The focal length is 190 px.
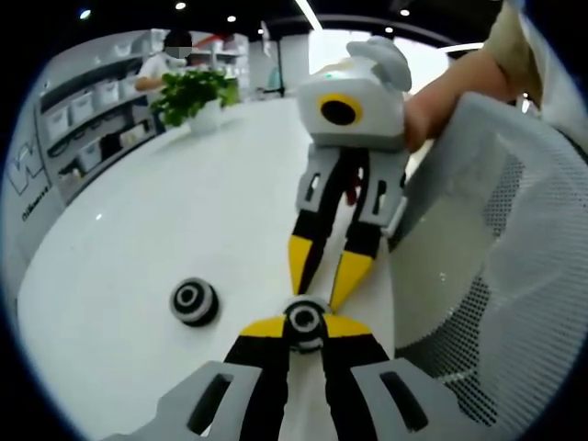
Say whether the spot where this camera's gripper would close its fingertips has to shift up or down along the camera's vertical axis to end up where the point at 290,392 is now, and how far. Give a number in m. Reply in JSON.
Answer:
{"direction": "down", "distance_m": 0.056}

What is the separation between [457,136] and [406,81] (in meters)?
0.105

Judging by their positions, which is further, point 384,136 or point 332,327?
point 384,136

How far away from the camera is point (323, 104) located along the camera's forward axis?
105 mm

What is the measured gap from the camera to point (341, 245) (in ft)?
0.647

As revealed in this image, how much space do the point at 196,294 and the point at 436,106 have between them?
30.9 cm

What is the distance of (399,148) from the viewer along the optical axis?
124 mm

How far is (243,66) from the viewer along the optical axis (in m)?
3.103

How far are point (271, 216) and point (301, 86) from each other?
16.0cm

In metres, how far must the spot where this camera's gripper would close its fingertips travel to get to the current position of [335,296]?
0.029

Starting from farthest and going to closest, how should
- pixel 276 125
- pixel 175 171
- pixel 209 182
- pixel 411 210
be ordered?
pixel 276 125 > pixel 175 171 > pixel 209 182 > pixel 411 210

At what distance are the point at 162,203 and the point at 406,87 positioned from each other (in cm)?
37.1

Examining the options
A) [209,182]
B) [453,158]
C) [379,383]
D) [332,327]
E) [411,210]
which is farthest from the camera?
[209,182]

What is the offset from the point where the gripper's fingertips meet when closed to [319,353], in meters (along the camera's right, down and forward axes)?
(0.010, 0.034, 0.004)

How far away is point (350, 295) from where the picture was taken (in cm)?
15.4

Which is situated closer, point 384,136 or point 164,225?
point 384,136

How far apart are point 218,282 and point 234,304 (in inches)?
1.20

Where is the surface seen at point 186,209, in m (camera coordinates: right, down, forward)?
(-0.172, -0.023, 0.258)

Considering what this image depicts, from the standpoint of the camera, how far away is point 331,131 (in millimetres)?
129

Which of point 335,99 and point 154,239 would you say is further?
point 154,239

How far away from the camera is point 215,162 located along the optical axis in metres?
0.389

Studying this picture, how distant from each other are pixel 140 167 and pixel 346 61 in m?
0.686

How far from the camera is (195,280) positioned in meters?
0.149

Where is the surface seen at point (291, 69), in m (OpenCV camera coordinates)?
(-0.217, -3.675, 3.512)

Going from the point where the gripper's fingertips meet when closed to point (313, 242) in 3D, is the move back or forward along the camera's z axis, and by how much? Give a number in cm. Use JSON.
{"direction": "forward", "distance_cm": 3.3}

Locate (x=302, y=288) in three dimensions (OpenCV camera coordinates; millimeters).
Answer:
(1, 50, 152)

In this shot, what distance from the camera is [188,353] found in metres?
0.114
